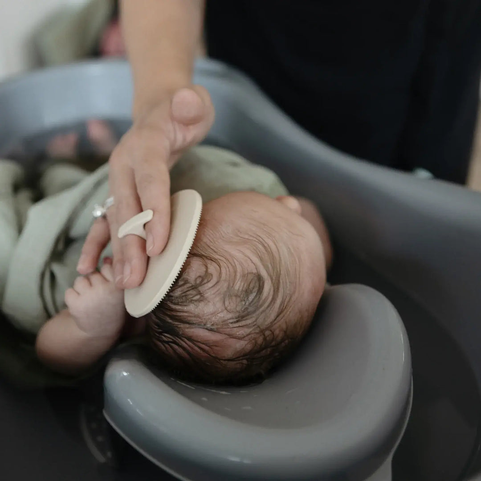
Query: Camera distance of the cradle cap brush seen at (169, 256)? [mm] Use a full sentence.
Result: The z-distance from the camera to the cradle cap brush seen at (169, 256) is 383 millimeters.
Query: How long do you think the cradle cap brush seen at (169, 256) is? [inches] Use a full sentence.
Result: The length of the cradle cap brush seen at (169, 256) is about 2.9 inches.
